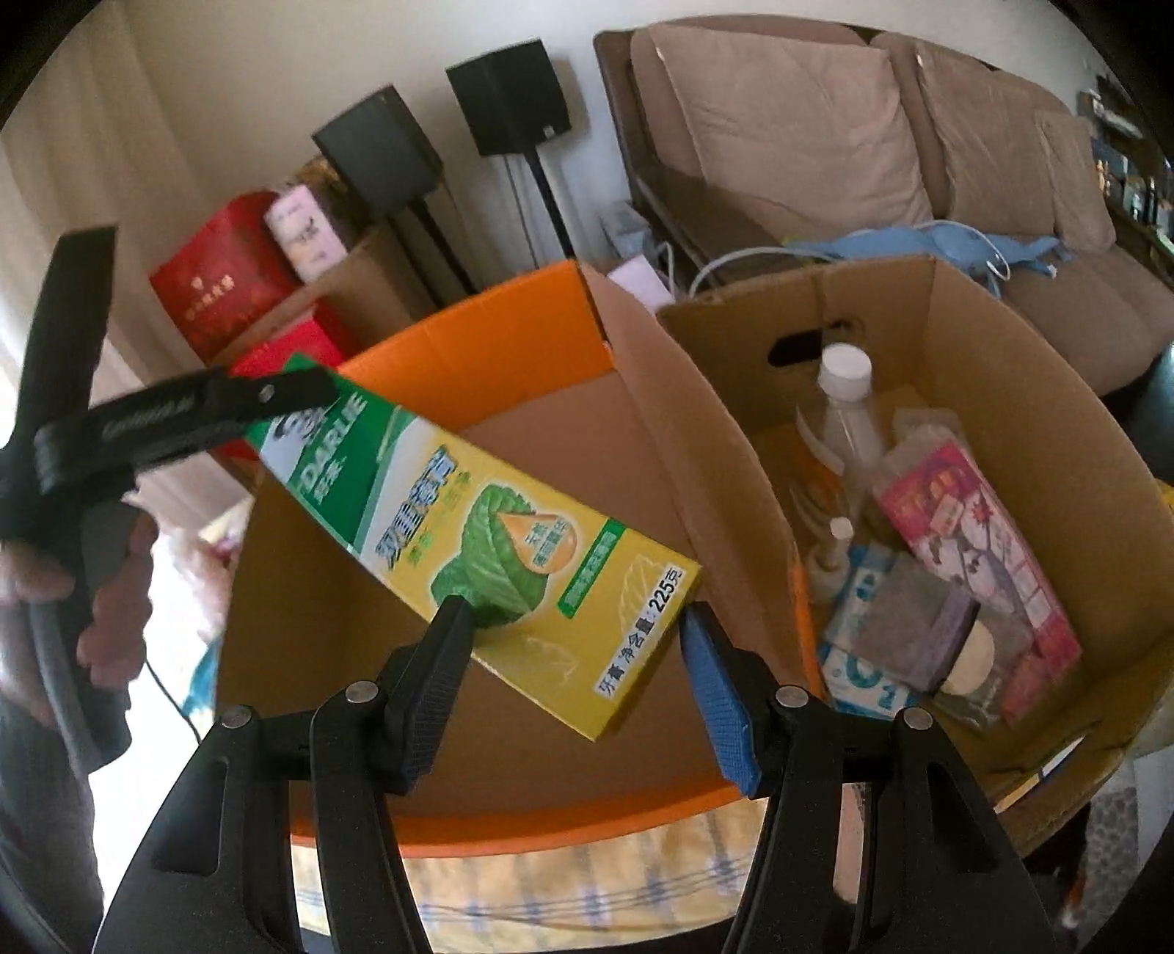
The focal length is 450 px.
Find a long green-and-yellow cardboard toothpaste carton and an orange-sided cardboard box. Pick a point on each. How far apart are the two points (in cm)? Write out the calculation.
Long green-and-yellow cardboard toothpaste carton: at (572, 597), depth ≈ 11.2 cm
Orange-sided cardboard box: at (548, 369), depth ≈ 29.3 cm
Offset in the image plane ≈ 10.7 cm
Depth offset = 29.3 − 11.2 = 18.1 cm
Distance = √(offset in the image plane² + depth offset²) = √(10.7² + 18.1²) = 21.0 cm
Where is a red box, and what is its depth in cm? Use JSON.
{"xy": [230, 276], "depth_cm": 47.4}
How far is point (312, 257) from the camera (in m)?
0.54
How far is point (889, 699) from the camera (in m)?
0.19
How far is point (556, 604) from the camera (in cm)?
11.3
